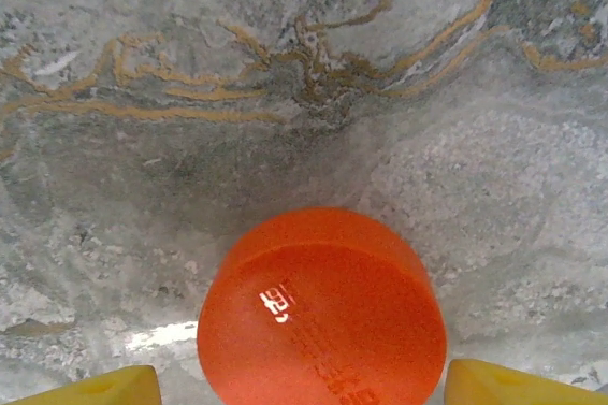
[INFO] hand-frame displacement to the orange cap at (321, 319): 3 mm to the right, 21 mm up, 4 mm back.
